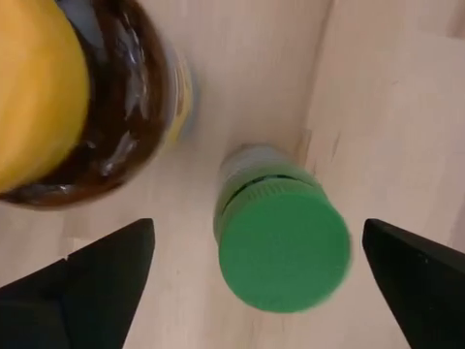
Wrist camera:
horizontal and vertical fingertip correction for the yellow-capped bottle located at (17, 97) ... left 4.4 centimetres, up 5.0 centimetres
